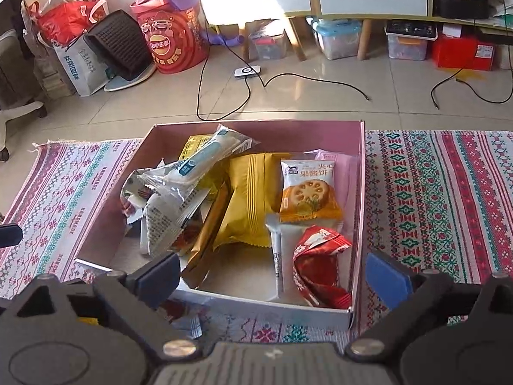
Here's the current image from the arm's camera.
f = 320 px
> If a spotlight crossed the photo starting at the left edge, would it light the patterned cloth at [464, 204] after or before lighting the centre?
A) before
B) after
B
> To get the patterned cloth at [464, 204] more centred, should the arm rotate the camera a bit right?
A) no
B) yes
B
